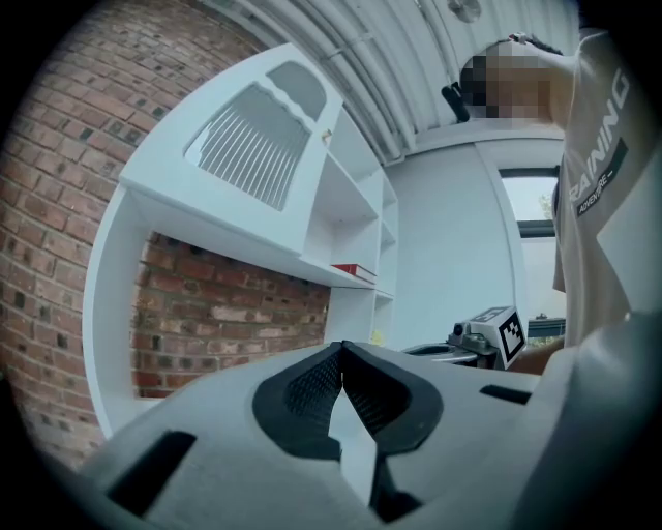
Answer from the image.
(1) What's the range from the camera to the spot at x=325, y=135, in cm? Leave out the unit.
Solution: 34.7
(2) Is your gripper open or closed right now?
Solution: Closed, with fingertips together
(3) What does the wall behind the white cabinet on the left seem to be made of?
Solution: It seems to be made of reddish-brown bricks.
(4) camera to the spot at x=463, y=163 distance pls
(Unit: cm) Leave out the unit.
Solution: 102.1
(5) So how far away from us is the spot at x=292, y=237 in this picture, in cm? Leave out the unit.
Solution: 27.3
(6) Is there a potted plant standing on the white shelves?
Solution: No, there is no potted plant on the shelves.
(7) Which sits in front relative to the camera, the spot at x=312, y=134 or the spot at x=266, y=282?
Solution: spot at x=312, y=134
